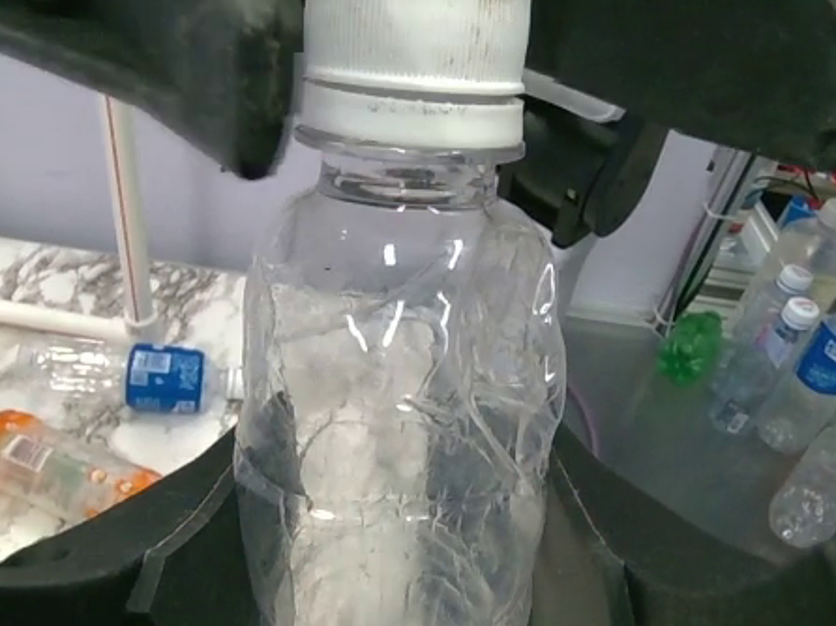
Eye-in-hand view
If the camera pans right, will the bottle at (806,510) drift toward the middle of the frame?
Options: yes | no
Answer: yes
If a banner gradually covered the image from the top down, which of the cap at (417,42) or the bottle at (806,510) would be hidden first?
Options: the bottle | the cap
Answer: the cap
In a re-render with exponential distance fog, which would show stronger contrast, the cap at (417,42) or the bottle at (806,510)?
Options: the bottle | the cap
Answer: the cap
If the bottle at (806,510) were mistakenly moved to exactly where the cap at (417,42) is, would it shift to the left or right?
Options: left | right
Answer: left
